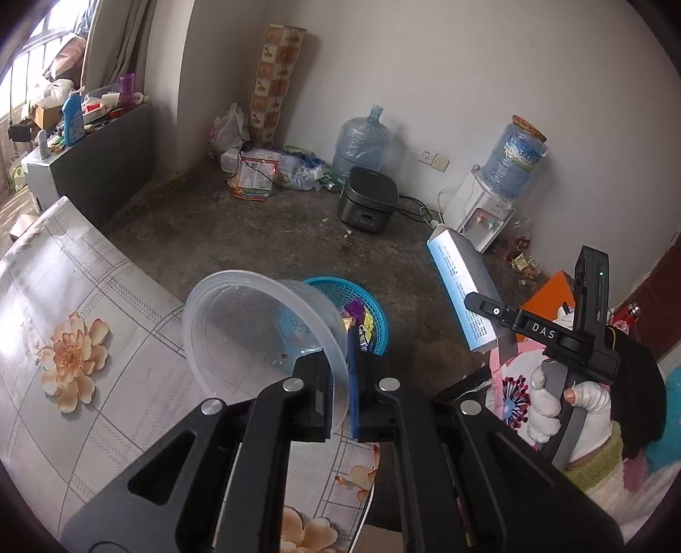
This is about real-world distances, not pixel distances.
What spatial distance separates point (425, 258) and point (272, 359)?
3.782 ft

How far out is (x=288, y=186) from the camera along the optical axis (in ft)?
4.066

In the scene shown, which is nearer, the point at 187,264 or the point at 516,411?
the point at 516,411

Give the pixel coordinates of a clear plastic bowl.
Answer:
[247,328]

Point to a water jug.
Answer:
[361, 141]

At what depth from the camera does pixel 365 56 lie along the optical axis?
3.424ft

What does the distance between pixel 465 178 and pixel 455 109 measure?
1.416 feet

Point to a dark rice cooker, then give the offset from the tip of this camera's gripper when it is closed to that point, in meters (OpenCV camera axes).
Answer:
[368, 199], offset (0.106, -0.323, 0.907)

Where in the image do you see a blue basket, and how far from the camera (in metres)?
(376, 319), 0.642 metres

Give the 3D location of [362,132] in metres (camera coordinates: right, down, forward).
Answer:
(0.096, -0.674, 1.149)

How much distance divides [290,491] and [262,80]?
4.972 ft

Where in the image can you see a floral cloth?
[72,297]

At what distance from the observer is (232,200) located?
107.8cm

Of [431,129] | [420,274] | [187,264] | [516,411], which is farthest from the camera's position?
[431,129]

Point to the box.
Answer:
[463, 289]

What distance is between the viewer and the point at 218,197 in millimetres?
1061

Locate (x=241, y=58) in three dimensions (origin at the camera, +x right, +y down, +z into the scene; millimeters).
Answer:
(-554, -1164, 1004)

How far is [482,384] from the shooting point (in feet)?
1.601

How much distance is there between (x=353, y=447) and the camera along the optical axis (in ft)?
0.628

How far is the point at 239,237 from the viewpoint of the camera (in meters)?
0.951

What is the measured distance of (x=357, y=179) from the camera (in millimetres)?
1109

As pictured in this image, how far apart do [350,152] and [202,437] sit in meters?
1.346

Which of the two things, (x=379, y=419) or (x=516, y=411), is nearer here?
(x=379, y=419)
